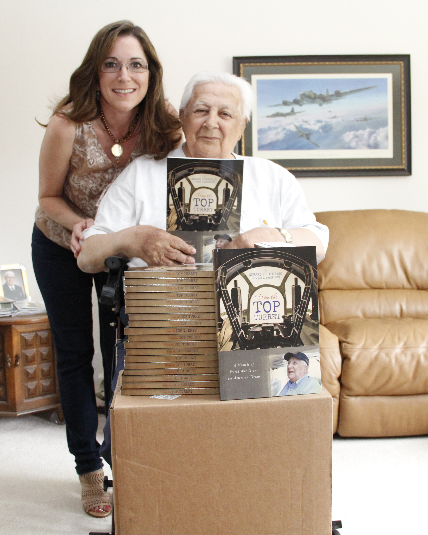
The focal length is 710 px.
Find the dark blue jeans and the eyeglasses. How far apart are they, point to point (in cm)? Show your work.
Dark blue jeans: at (74, 342), depth ≈ 229.7 cm
Eyeglasses: at (128, 65), depth ≈ 209.1 cm
Offset across the image ≈ 85.4 cm
Depth offset = 229.7 − 209.1 = 20.6 cm
Total distance = √(offset across the image² + depth offset²) = √(85.4² + 20.6²) = 87.8 cm
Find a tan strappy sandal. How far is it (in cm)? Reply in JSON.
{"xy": [94, 494], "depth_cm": 231.5}
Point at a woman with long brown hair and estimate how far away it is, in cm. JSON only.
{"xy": [69, 204], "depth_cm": 230.8}
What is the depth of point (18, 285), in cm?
327.2
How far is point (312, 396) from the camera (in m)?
1.609
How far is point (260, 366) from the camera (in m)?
1.601
